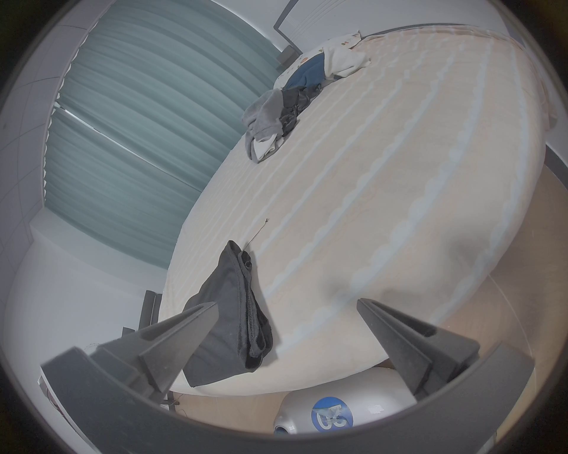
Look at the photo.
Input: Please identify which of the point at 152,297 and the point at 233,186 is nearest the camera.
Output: point at 233,186
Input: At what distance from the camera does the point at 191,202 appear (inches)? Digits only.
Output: 66.5
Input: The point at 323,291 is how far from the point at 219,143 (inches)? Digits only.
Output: 67.6
